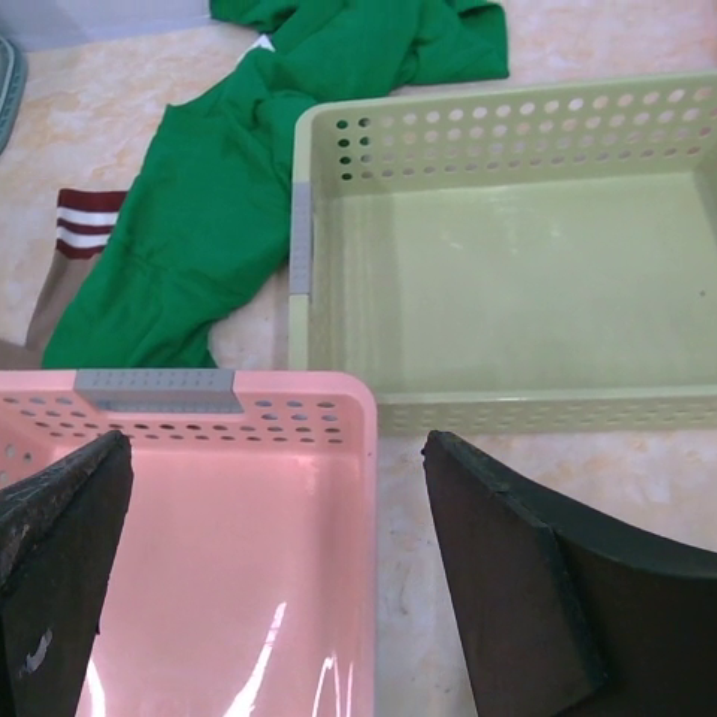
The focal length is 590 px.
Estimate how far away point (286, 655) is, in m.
0.30
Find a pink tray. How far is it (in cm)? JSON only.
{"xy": [241, 604], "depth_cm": 31.2}
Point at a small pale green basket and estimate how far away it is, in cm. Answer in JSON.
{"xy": [526, 260], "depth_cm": 40.0}
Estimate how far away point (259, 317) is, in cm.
41.7
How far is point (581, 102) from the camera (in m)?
0.36
